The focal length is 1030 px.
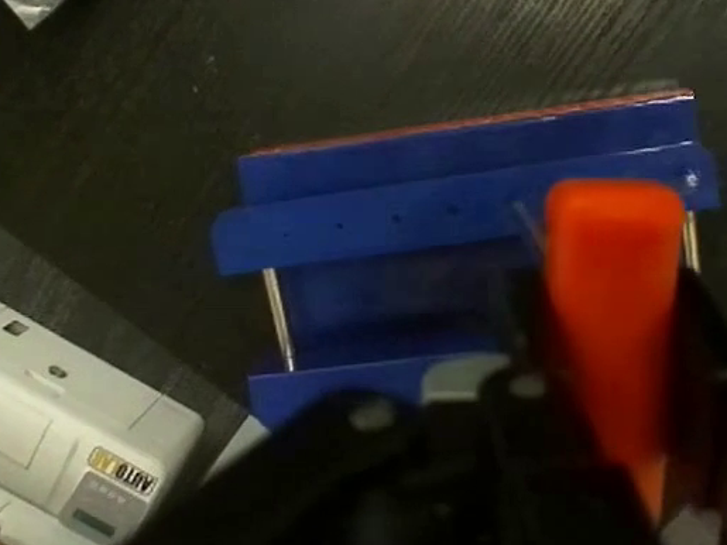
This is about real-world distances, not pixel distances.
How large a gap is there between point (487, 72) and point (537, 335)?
30.5 cm

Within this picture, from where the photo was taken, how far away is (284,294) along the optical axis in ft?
1.464

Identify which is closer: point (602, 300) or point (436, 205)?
point (602, 300)

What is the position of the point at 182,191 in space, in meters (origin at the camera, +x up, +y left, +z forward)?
(0.037, 0.082, 0.481)

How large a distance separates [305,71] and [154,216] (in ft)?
0.325

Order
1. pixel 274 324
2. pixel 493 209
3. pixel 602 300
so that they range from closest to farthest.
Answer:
pixel 602 300
pixel 493 209
pixel 274 324

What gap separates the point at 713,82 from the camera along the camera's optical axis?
1.375 feet

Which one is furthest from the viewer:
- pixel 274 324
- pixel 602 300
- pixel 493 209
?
pixel 274 324

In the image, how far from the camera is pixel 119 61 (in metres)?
0.476

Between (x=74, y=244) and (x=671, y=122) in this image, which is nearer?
(x=671, y=122)

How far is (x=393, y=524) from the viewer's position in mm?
120

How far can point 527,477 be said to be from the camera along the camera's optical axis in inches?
4.15

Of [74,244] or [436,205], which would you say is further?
[74,244]

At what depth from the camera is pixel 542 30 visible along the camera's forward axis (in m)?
0.431

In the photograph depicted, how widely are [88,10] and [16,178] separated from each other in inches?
3.40

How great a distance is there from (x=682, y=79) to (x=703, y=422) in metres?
0.311

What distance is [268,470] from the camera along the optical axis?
11.6cm

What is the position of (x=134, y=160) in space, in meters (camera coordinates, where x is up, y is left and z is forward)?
(0.051, 0.104, 0.483)

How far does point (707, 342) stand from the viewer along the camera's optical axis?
140mm

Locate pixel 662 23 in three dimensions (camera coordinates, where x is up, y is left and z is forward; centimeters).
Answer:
(10.3, -12.4, 41.9)

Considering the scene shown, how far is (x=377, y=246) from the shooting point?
0.380 meters

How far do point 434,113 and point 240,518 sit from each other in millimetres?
356

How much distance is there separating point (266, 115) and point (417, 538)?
361 millimetres
